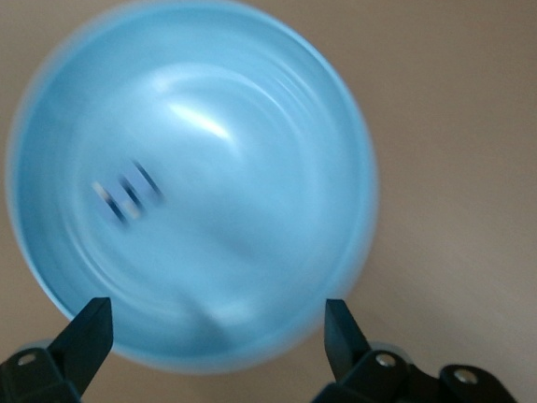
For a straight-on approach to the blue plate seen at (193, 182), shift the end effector 1.8 cm to the left and 5.8 cm up.
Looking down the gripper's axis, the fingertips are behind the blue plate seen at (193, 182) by 5.5 cm.
